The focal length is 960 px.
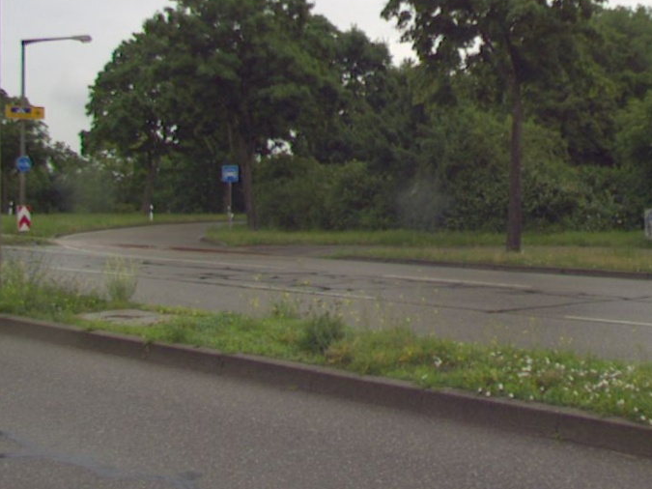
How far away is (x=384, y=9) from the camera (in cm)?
2245

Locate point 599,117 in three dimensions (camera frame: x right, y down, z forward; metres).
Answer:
(13.15, -5.92, 45.13)

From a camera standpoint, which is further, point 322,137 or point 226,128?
point 322,137

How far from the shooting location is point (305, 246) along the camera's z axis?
1370 inches

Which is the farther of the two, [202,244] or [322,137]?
[322,137]

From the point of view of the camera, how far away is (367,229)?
123ft

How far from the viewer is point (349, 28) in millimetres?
63513

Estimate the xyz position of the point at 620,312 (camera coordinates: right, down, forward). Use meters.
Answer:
(3.65, 0.81, 11.75)

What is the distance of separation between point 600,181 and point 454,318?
21.2 meters

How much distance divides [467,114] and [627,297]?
810 inches

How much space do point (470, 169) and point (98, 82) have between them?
42936 mm

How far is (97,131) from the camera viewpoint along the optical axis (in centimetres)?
6406

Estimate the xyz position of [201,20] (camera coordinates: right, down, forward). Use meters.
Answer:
(-5.11, -9.02, 39.77)

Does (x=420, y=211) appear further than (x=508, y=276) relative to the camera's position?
Yes

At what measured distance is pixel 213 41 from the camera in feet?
138

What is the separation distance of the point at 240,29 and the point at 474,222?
13673 mm

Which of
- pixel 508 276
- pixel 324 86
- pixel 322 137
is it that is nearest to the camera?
pixel 508 276

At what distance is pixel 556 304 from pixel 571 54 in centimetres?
1341

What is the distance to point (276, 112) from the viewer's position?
38.9 metres

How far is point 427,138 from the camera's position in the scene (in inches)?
1355

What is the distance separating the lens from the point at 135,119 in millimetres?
67909

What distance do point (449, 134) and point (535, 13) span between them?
1442cm

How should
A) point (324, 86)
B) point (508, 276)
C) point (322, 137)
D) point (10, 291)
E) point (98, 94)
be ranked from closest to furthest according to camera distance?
1. point (10, 291)
2. point (508, 276)
3. point (324, 86)
4. point (322, 137)
5. point (98, 94)
